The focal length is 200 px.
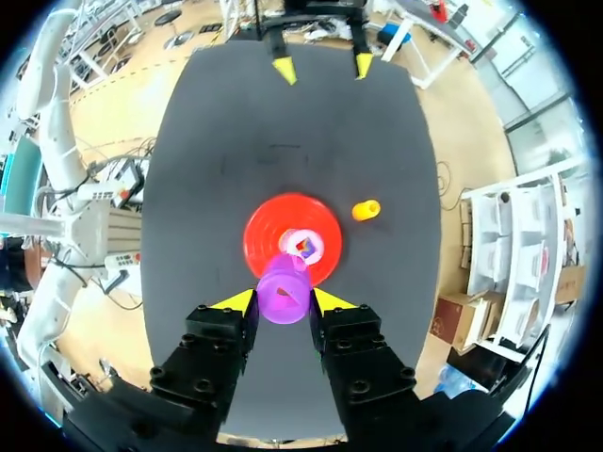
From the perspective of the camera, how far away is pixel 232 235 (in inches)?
13.85

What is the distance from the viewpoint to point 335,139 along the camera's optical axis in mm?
370

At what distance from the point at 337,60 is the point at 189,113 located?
394 millimetres

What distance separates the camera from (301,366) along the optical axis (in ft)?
1.11

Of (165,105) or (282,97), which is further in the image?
(165,105)

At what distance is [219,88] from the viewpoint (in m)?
0.37

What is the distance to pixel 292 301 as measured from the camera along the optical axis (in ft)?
0.34

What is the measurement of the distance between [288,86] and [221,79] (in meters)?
0.17

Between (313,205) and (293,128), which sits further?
(293,128)

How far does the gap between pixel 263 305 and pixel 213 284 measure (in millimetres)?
280

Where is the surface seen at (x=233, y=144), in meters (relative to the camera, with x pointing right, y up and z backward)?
(-0.113, 0.149, -0.363)

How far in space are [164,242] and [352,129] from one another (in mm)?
454

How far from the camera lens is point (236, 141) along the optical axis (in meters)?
0.36

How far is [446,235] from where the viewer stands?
110.2 centimetres

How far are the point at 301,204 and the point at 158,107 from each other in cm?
158.8

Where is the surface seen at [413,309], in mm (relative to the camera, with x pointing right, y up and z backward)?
(274, -200, -350)

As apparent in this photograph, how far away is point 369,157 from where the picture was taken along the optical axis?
369 millimetres

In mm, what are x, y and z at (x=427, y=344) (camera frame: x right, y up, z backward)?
(1078, -980, -1057)

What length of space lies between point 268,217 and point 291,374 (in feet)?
1.11

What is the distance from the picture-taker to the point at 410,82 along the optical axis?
388mm

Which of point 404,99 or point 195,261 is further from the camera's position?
point 404,99
